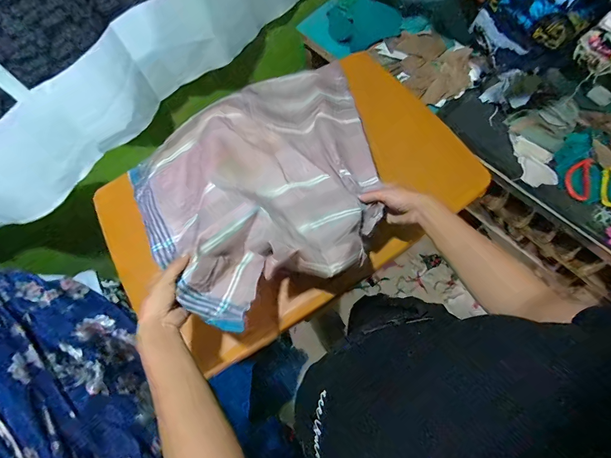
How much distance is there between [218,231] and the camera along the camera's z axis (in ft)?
1.48

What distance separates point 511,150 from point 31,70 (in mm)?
1062

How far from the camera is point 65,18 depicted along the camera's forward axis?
624 millimetres

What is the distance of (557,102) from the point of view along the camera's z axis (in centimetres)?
79.7

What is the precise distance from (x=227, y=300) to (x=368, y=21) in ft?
3.35

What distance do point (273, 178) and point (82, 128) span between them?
21.56 inches

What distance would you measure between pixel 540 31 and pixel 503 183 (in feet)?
1.17

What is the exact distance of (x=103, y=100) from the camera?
0.78 metres

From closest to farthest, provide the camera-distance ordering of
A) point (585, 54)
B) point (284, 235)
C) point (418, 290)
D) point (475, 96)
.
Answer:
point (284, 235) < point (585, 54) < point (475, 96) < point (418, 290)

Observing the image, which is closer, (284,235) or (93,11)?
(284,235)

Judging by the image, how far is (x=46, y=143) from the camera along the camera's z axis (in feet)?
2.42

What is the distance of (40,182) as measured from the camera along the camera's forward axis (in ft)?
2.52

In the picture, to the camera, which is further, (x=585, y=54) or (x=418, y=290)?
(x=418, y=290)

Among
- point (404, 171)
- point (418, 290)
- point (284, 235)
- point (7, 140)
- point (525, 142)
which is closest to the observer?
point (284, 235)

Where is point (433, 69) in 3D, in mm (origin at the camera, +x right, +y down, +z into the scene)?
(358, -449, 924)

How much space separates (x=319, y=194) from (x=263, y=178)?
9.7cm

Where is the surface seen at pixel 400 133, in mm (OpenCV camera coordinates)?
(298, -301, 1036)

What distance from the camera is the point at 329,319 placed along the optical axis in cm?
130.4

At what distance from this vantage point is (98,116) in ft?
2.60

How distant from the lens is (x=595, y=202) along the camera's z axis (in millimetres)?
756

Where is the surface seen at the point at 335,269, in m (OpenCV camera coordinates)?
(0.048, 0.065, 0.519)

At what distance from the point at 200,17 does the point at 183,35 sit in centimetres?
6.0

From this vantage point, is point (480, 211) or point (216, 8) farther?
point (480, 211)
